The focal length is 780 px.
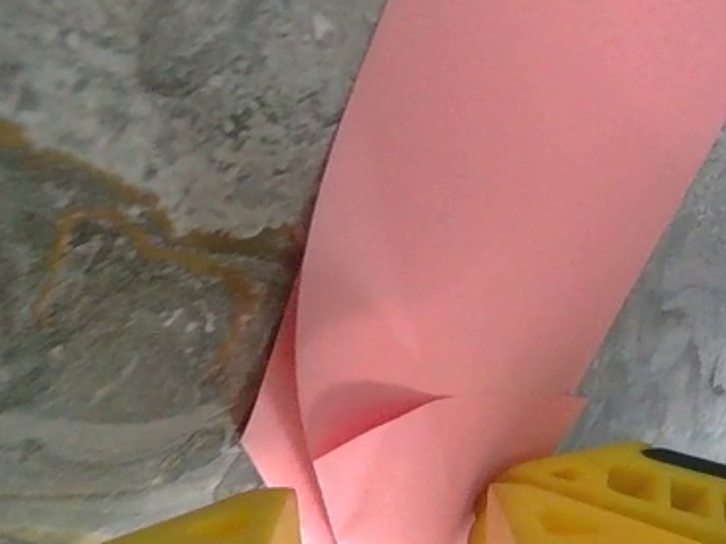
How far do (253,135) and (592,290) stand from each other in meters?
0.10

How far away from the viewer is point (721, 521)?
15.3 centimetres

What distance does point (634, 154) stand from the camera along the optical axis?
142 mm

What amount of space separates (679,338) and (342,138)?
0.16 m

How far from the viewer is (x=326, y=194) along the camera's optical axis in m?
0.09

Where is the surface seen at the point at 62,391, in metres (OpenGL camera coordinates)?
(-0.030, -0.012, -0.078)

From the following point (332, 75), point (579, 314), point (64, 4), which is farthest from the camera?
point (579, 314)

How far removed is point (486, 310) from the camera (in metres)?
0.13

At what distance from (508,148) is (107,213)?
61 millimetres

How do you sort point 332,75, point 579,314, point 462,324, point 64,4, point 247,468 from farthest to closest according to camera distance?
point 579,314 → point 462,324 → point 247,468 → point 332,75 → point 64,4

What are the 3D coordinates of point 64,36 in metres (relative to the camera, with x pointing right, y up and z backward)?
(-0.024, 0.019, -0.062)

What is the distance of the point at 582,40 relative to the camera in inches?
4.43

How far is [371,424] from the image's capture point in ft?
0.40

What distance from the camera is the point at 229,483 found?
0.10 m

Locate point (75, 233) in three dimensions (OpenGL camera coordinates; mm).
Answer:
(-26, 4, -71)

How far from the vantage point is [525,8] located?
0.327 feet

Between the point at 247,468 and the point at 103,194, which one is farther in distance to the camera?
the point at 247,468

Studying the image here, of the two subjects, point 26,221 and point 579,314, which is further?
point 579,314

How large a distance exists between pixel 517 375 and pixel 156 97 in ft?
0.33

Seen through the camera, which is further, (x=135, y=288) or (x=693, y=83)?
(x=693, y=83)

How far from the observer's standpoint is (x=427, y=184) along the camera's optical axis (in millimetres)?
103
